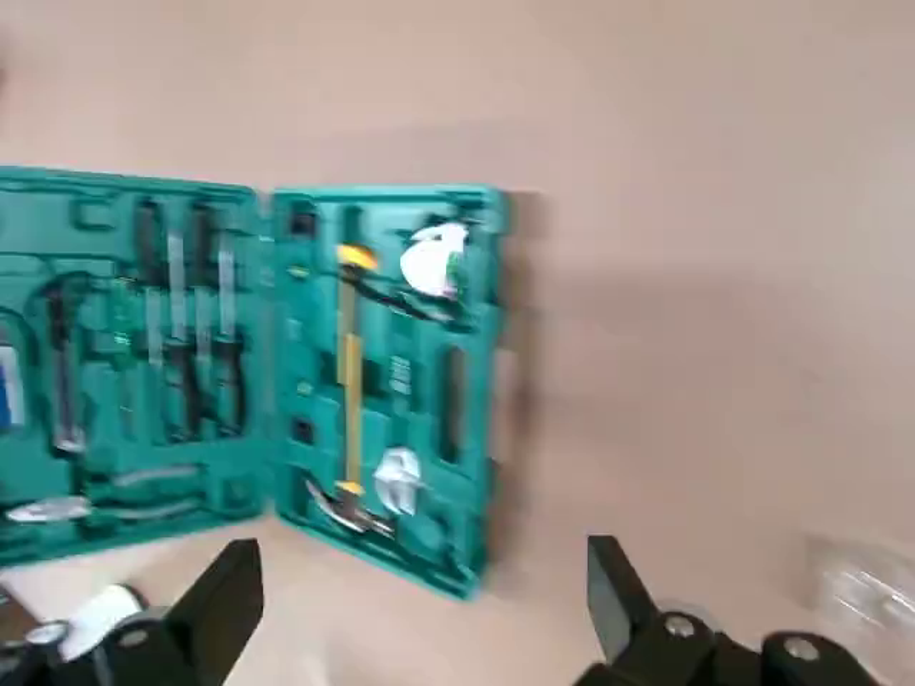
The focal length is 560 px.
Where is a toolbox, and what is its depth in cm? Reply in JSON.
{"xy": [220, 350], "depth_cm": 55.7}
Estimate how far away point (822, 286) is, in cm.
33.5
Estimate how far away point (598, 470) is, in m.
0.431
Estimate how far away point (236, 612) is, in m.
0.124
